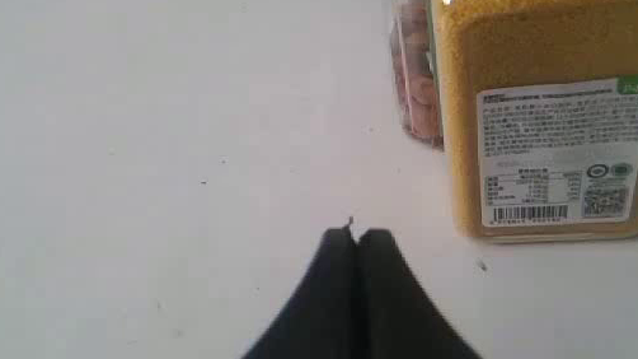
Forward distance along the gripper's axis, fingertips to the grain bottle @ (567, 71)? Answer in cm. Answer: 9.0
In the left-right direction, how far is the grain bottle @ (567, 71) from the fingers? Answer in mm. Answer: right by 68
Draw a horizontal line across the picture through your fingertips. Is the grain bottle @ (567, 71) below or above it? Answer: above
